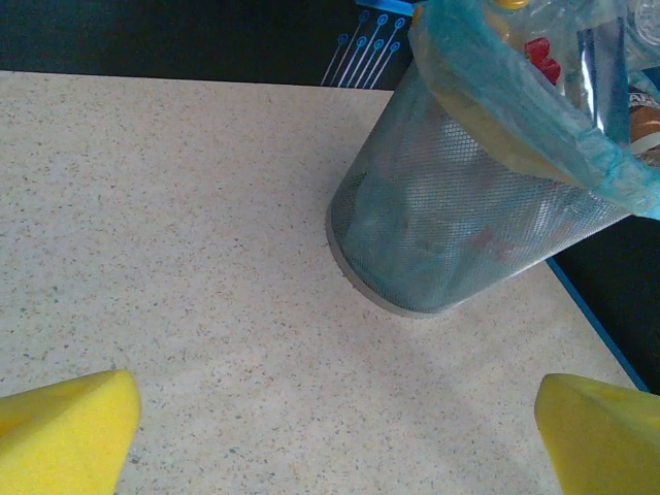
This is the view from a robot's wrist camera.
### The brown bottle @ (645, 108) sits on which side of the fingers, left or right?
right

### vertical offset, wrist-cam image, gripper line to the brown bottle @ (645, 108)
up: 26mm

### How far ahead along the tool axis is the brown bottle @ (645, 108) from the TCP?
277mm

